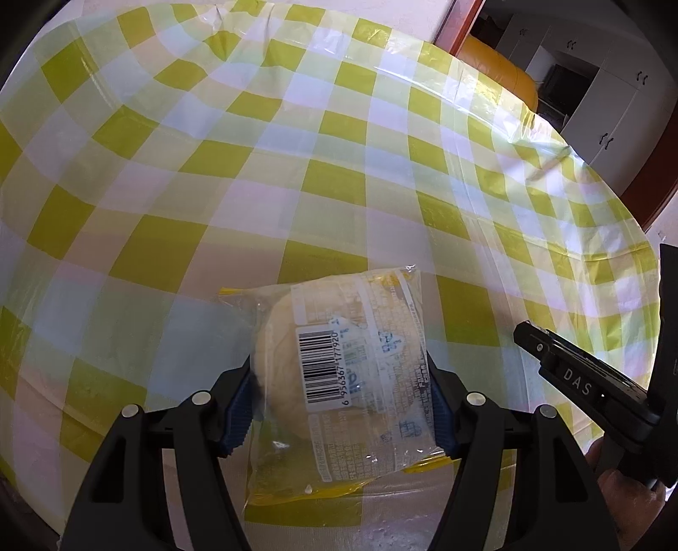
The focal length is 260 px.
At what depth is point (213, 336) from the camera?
122 millimetres

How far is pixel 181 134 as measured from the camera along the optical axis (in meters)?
0.194

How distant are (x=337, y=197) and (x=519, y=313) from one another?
19.7 cm

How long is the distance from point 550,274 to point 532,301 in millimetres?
94

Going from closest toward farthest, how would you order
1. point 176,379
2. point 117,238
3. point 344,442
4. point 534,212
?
point 344,442, point 176,379, point 117,238, point 534,212

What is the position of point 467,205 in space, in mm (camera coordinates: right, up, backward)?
(150, 90, -274)

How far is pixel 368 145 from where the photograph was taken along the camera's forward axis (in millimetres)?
273

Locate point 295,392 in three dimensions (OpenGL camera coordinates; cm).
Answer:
(-1.5, -3.6, -7.9)

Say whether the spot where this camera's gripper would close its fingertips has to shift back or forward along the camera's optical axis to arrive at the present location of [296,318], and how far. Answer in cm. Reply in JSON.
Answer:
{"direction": "back", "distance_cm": 4.0}

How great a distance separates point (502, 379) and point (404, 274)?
0.129m

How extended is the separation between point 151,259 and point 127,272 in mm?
19

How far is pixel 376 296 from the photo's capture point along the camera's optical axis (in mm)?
97

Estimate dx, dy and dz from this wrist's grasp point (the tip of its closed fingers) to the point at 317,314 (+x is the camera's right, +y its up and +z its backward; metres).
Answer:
(-0.008, 0.023, 0.040)

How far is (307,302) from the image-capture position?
0.308 ft

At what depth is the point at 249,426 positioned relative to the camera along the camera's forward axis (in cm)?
8.0

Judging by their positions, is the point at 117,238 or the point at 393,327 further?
the point at 117,238

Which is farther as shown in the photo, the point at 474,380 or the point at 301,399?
the point at 474,380

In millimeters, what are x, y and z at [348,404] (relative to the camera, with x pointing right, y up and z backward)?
(2, -39, -76)

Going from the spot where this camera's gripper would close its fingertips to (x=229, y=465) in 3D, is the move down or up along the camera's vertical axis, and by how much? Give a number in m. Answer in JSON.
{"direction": "down", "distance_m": 0.049}

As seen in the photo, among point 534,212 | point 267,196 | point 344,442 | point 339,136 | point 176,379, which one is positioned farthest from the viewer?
point 534,212

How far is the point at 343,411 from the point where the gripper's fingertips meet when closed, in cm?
5.6

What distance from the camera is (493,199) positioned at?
30.4 cm

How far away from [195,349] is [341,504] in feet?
0.350

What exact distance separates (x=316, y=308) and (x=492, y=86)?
50.7 cm

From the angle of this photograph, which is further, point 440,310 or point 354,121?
point 354,121

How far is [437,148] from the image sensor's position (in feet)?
1.011

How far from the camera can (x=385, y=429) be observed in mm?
74
